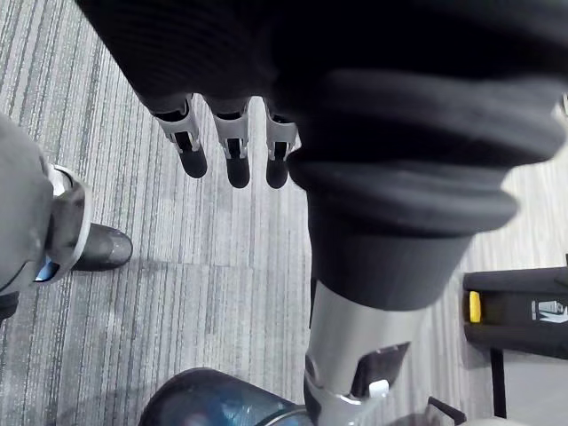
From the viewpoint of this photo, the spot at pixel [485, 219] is 6 cm away.
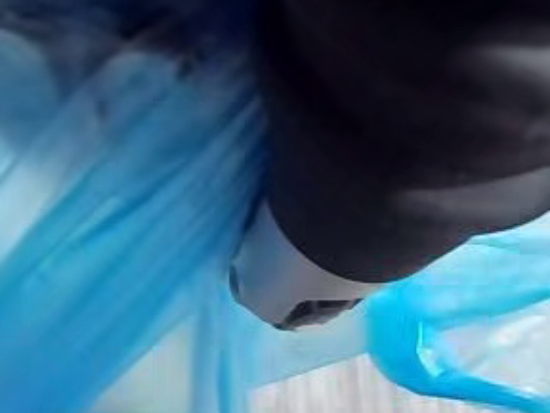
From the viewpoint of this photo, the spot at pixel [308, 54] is 6 cm away.
